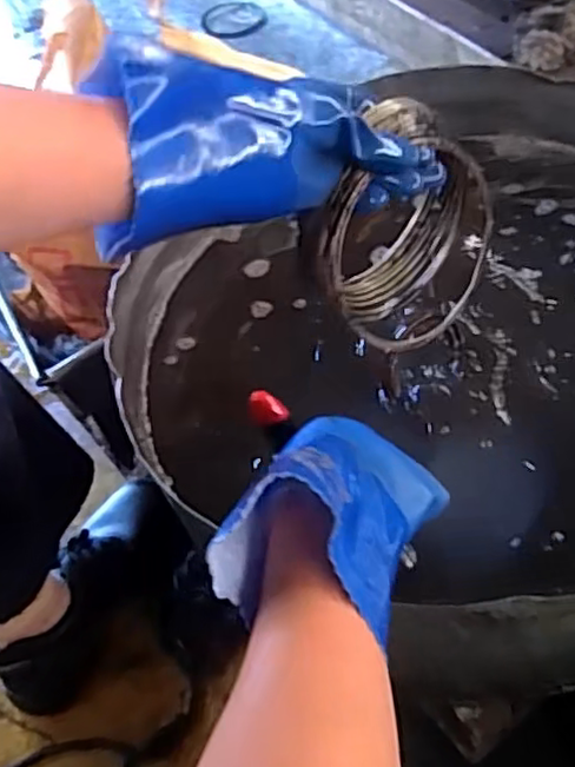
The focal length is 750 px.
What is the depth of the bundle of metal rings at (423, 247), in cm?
56.8
